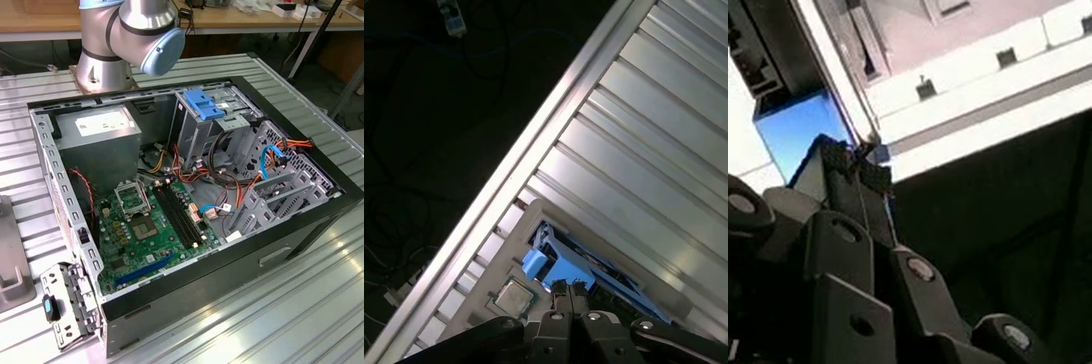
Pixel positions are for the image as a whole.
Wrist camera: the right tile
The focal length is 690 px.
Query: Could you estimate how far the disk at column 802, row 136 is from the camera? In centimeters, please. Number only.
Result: 17
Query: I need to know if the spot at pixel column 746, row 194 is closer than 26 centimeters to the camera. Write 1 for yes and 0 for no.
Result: 1
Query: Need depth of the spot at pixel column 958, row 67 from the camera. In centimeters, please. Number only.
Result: 34
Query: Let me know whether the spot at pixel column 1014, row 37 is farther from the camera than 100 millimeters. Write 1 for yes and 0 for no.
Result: 1
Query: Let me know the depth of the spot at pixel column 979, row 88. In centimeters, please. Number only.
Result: 34
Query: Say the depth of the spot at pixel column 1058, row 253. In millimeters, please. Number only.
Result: 1395
